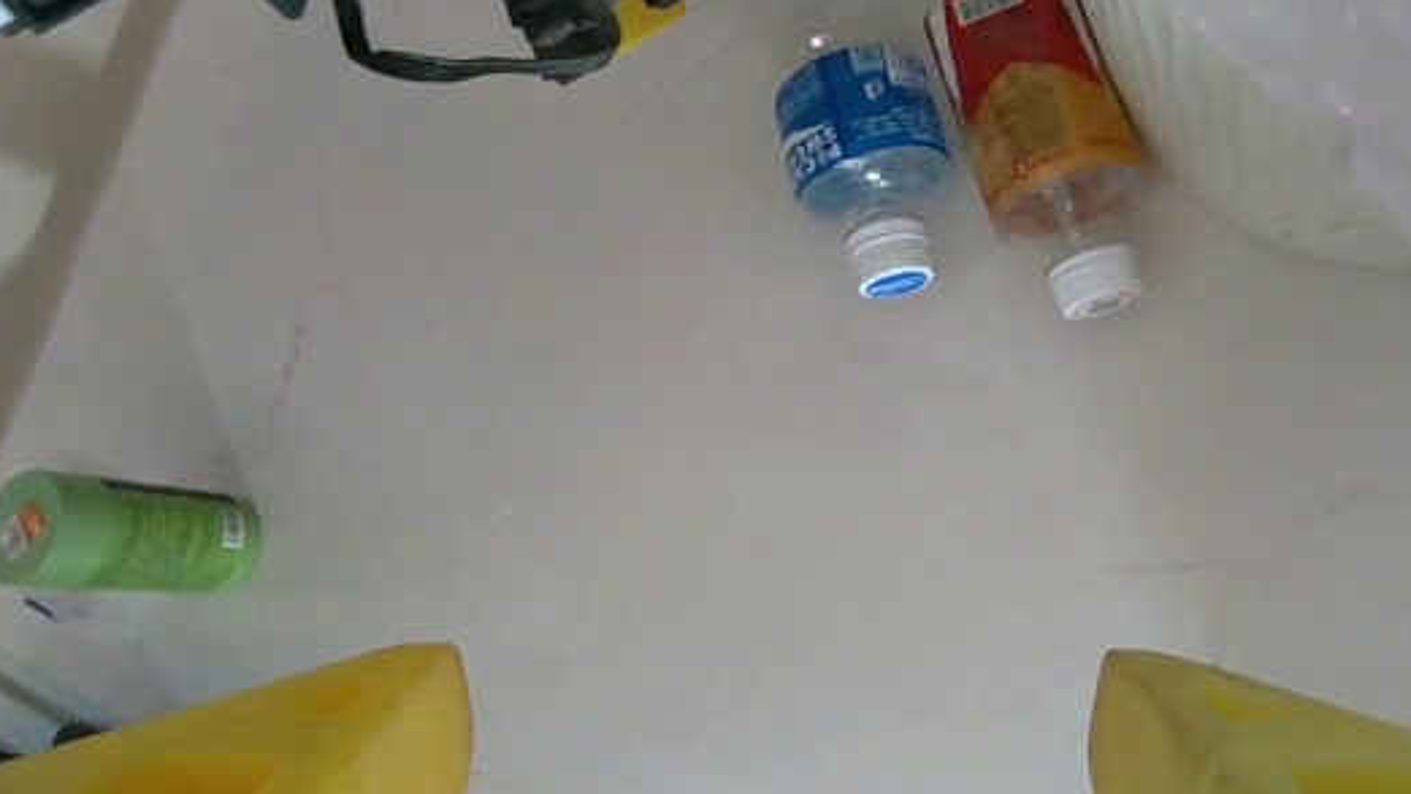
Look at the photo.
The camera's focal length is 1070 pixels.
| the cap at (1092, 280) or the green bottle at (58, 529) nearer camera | cap |
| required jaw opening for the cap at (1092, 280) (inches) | 1.2 |
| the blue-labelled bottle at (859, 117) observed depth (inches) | 15.7 |
